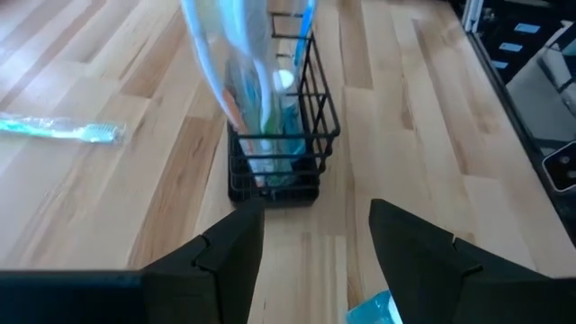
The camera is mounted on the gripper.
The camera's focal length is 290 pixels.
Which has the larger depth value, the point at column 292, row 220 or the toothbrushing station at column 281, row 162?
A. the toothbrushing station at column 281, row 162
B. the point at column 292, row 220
B. the point at column 292, row 220
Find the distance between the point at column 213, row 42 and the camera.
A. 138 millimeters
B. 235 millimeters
A. 138 millimeters
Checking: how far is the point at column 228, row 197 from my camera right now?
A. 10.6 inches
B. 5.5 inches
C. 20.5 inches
A. 10.6 inches
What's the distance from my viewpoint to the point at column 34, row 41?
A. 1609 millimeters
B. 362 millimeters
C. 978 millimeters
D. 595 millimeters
B. 362 millimeters
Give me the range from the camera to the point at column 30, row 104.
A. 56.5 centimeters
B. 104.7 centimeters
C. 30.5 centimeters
C. 30.5 centimeters
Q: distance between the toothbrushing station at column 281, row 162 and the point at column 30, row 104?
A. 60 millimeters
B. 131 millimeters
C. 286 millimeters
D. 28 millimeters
C. 286 millimeters
